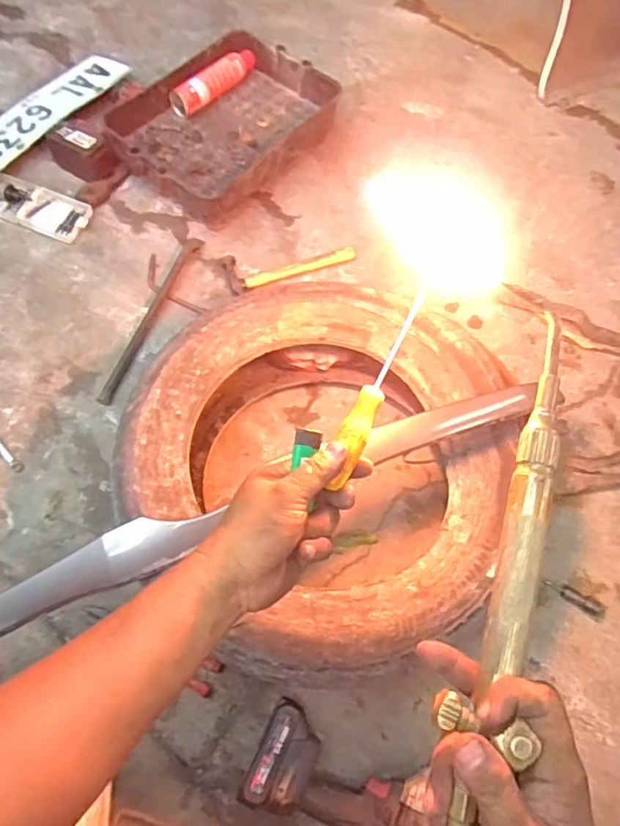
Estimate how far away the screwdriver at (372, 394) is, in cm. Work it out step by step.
Edges: (420, 286), (338, 490)
Actual size parallel to the image plane ≈ 18.6 cm
Size in the image = √((420 - 338)² + (490 - 286)²) = 220 px
Focal length ≈ 580 px
Distance from the camera = focal length × actual size / size in the image = 580 × 18.6 / 220 = 49.0 cm
